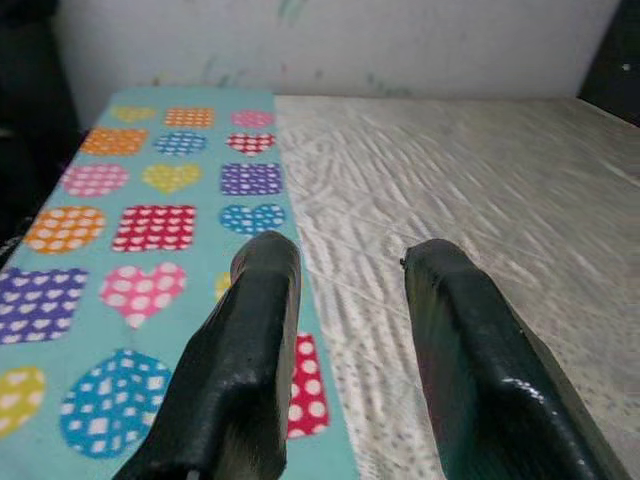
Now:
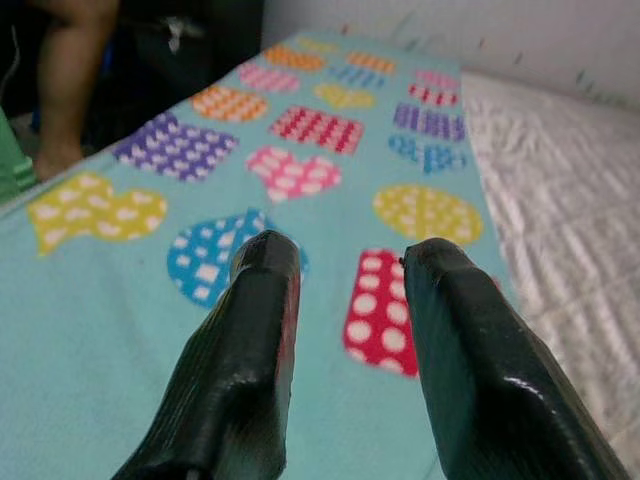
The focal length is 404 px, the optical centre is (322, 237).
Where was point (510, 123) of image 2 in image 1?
[319, 151]
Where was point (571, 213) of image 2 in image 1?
[365, 240]
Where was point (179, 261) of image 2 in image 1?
[71, 426]
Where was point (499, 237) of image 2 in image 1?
[314, 288]
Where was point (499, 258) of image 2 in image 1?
[314, 311]
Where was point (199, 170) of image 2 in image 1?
[61, 322]
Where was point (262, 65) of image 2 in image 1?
[85, 163]
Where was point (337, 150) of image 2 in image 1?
[177, 247]
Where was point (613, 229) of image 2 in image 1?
[394, 244]
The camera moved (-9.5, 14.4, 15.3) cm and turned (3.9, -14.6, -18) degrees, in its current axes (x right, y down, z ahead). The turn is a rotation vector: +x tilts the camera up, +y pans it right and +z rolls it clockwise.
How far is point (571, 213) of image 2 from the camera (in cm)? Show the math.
In image 1: (365, 240)
Lens distortion: small
Without the rotation = (365, 240) rotated by (-3.9, 14.6, 18) degrees = (465, 299)
Parallax in x = 465 - 571 = -106 px
Pixels from centre = 465 - 322 = 143 px
Depth = (focal length · move right - pixels from centre · move ahead) / parallax = (404 · (-9.5) - 143 · 15.3) / (-106) = (-3838 - 2187.9) / (-106) = -6025.9 / (-106) = 56.8 cm
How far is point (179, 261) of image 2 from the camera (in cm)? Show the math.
In image 1: (71, 426)
Lens distortion: small
Without the rotation = (71, 426) rotated by (-3.9, 14.6, 18) degrees = (148, 369)
Parallax in y = 369 - 261 = 108 px
Pixels from centre = 369 - 237 = 132 px
Depth = (focal length · move down - pixels from centre · move ahead) / parallax = (404 · 14.4 - 132 · 15.3) / 108 = (5817.6 - 2019.6) / 108 = 3798 / 108 = 35.2 cm
